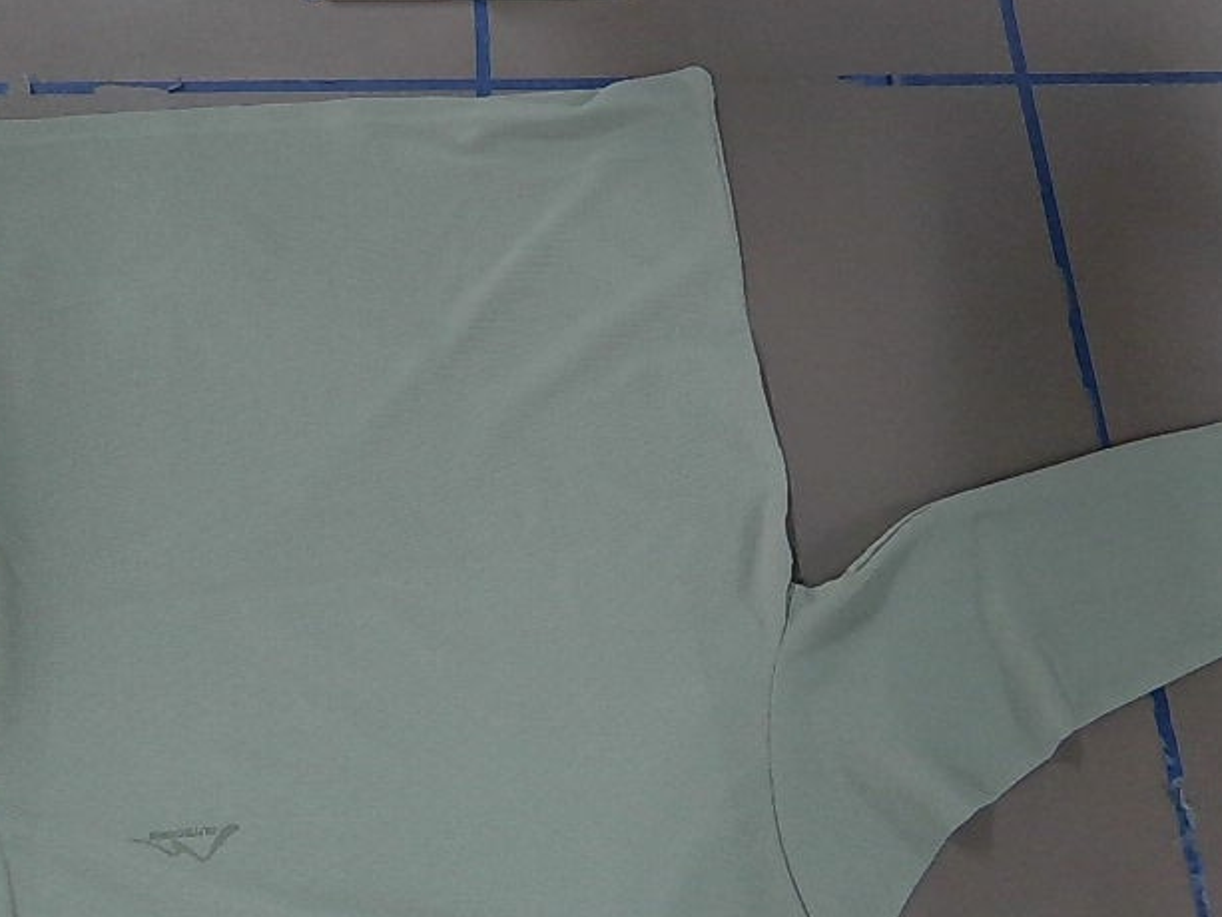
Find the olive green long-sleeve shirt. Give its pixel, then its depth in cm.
(395, 656), 81.6 cm
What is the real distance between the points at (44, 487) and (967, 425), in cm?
58.7
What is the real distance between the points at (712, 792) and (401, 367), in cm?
33.1
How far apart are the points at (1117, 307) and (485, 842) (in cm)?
55.3
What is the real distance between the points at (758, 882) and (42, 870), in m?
0.396
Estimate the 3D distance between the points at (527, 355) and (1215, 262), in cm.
48.9
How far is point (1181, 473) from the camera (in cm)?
89.0
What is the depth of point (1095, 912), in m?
0.778
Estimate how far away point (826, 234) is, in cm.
96.0
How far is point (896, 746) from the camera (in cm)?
79.6
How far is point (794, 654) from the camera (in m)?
0.819
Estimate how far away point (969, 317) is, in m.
0.935
